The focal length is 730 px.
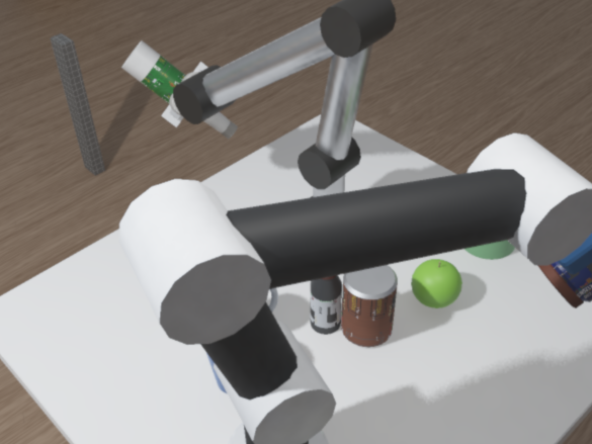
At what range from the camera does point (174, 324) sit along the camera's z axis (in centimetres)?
57.7

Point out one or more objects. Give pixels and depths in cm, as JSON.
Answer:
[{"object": "can", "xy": [368, 305], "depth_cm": 97.7}, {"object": "bottle", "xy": [326, 304], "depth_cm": 101.7}]

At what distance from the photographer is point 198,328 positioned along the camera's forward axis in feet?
1.95

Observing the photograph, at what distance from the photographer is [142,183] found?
2312 millimetres

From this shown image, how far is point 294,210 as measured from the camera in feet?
2.08

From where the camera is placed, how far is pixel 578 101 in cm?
261.0

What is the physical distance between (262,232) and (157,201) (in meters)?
0.09

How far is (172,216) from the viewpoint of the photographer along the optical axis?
1.934 feet

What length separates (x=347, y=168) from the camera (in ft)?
3.74

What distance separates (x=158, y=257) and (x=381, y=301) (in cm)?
46.7

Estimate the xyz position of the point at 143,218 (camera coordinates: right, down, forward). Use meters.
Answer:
(-0.127, -0.003, 0.601)

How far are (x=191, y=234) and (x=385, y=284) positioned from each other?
461 mm

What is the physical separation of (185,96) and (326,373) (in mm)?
471

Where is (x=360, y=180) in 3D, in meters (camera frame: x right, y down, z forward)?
(0.117, -0.075, 1.327)

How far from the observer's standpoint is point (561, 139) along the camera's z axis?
96.25 inches
